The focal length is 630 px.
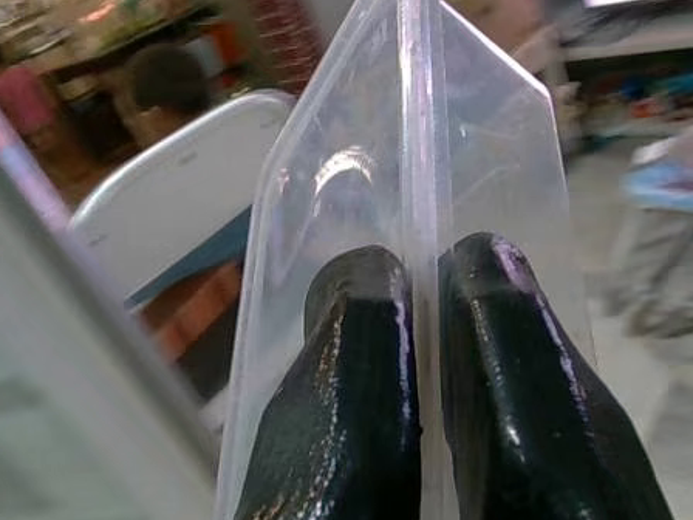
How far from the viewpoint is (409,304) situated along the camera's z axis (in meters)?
0.079

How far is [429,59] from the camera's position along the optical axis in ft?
0.404

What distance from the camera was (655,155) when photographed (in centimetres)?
105.3

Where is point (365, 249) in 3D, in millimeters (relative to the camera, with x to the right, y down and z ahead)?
(3, -1, 93)

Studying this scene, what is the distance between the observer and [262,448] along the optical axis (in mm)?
65

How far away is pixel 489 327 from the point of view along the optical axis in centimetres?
6.8

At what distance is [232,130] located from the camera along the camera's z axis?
826mm

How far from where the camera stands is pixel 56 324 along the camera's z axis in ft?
2.111

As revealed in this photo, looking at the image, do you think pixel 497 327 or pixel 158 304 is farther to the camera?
pixel 158 304

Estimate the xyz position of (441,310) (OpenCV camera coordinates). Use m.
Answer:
(0.013, 0.007, 0.086)

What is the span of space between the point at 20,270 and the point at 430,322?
2.034 ft

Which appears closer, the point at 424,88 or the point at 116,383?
the point at 424,88

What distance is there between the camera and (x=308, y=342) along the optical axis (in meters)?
0.073

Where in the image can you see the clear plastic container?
(404, 166)

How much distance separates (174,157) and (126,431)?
324mm

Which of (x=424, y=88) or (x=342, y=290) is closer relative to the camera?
(x=342, y=290)

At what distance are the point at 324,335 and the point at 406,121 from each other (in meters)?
0.056
